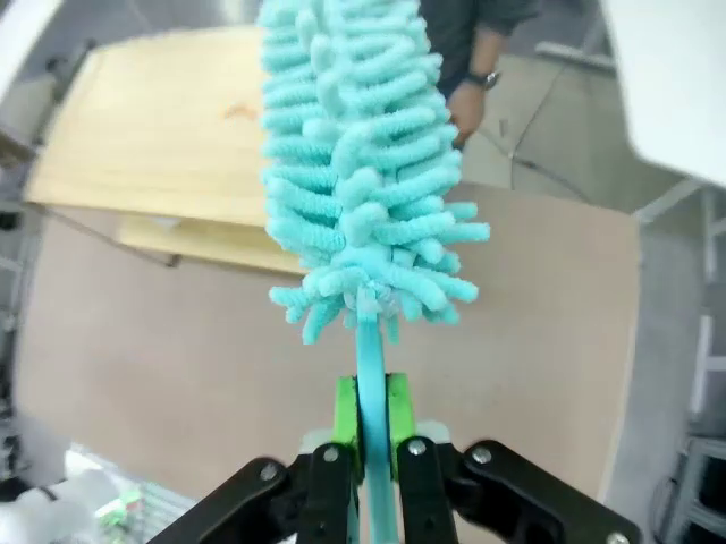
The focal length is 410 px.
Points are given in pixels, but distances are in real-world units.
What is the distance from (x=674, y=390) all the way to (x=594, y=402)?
124.4 cm

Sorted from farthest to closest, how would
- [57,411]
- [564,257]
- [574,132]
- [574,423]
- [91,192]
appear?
[574,132] → [57,411] → [564,257] → [574,423] → [91,192]

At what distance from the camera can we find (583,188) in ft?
5.109

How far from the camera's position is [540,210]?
610mm

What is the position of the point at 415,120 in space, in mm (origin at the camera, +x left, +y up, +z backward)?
(-15, 47, -113)

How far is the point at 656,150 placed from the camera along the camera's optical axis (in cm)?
61.1

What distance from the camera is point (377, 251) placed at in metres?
0.113

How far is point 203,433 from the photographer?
0.608 metres

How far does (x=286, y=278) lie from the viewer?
2.095 ft

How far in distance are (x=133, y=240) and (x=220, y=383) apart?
0.266 metres

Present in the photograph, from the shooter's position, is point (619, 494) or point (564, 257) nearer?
point (564, 257)

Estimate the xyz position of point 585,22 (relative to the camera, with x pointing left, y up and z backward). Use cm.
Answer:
(-116.7, 135.4, -160.5)

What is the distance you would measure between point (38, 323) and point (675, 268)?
2188 millimetres

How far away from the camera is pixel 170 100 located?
12.79 inches

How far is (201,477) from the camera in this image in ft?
1.949

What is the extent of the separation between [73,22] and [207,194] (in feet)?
11.051

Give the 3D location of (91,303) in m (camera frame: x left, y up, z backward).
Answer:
(0.534, -0.045, -0.678)

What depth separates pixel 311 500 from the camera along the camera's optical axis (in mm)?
85

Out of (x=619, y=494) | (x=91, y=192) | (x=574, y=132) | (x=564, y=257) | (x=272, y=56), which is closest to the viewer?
(x=272, y=56)

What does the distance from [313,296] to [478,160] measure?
5.433 feet

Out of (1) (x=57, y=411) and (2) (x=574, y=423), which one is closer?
(2) (x=574, y=423)

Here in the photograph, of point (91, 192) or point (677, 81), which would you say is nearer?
point (91, 192)

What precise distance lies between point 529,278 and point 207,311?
1.709 feet
